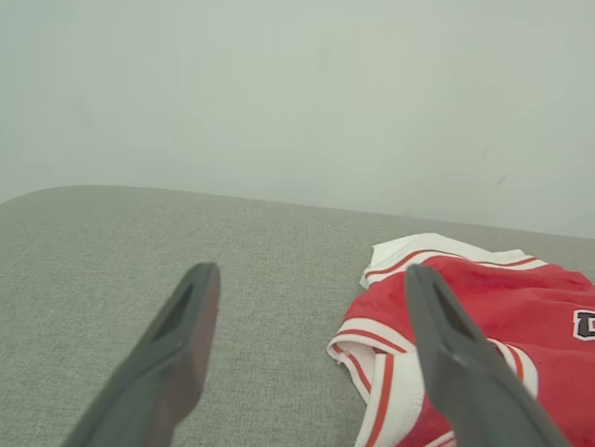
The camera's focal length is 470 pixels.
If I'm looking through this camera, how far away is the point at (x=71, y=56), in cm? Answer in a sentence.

The estimated depth of the point at (x=71, y=56) from the camera is 61.9 cm.

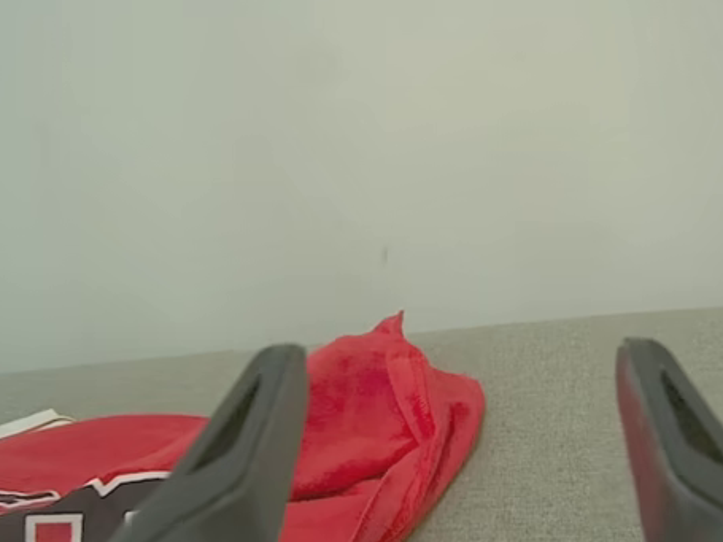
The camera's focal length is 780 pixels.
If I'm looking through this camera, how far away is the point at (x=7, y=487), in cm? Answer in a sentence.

The estimated depth of the point at (x=7, y=487) from the camera is 32.6 cm.

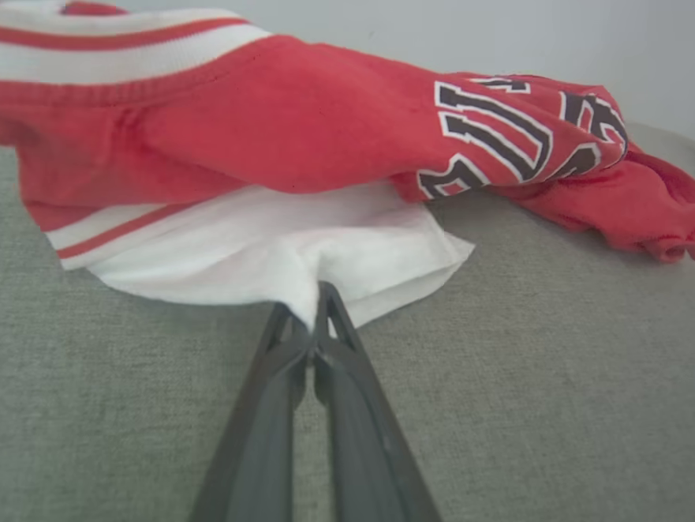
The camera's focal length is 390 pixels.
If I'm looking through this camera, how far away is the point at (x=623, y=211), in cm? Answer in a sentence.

The estimated depth of the point at (x=623, y=211) from the camera is 22.2 cm.

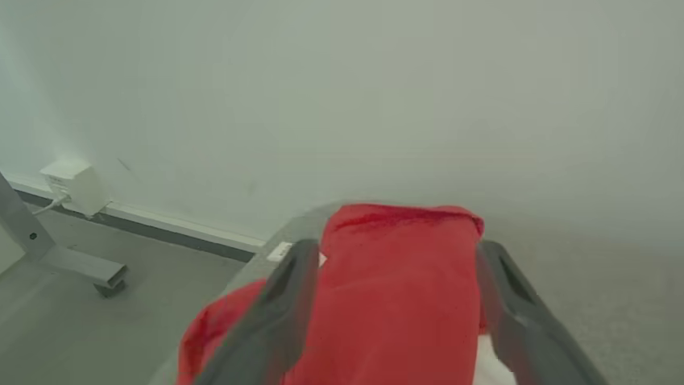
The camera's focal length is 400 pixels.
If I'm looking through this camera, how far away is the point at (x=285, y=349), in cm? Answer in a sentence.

The estimated depth of the point at (x=285, y=349) from the camera is 7.9 cm.

